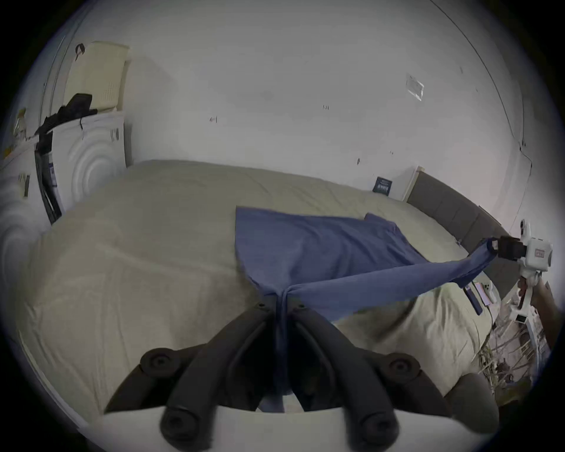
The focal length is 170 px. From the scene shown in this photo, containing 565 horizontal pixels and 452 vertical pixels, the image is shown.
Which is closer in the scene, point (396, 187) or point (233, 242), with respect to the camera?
point (233, 242)

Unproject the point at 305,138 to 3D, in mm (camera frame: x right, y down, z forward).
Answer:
(144, -554, 944)

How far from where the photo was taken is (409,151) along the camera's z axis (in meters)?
1.054

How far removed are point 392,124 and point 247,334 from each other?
1442 mm

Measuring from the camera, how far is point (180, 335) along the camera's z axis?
0.553 ft

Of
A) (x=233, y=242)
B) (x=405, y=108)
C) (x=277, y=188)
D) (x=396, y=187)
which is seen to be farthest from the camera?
(x=396, y=187)

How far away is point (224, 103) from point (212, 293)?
0.981 meters

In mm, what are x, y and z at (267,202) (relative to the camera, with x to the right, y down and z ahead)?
(-50, -77, 519)

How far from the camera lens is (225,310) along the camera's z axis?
8.71 inches

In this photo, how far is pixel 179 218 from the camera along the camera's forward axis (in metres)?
0.349

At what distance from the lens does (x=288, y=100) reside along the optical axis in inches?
31.12

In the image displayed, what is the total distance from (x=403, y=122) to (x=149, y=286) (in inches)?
63.78

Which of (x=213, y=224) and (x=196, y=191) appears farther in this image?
(x=196, y=191)

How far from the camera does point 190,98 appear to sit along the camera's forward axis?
67.8 cm

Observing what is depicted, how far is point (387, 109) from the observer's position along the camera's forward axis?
2.771ft

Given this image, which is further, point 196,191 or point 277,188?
point 277,188

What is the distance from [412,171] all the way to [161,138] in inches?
74.77

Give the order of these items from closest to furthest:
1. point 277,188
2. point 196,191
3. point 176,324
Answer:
point 176,324, point 196,191, point 277,188

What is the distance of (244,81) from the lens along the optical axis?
0.685 m

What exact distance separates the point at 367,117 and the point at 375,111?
95 mm

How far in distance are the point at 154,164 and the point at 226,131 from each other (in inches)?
18.53

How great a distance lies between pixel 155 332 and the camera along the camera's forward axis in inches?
6.09

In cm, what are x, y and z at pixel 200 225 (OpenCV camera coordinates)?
(-18.7, -0.2, 35.0)
